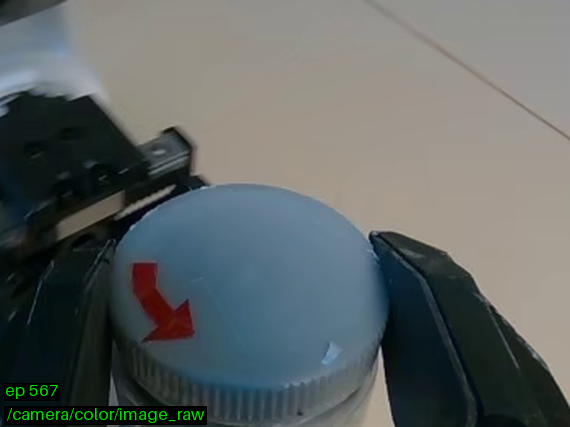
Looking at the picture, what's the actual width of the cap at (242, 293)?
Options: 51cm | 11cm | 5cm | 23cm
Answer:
5cm
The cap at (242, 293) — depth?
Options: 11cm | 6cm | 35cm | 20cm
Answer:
11cm
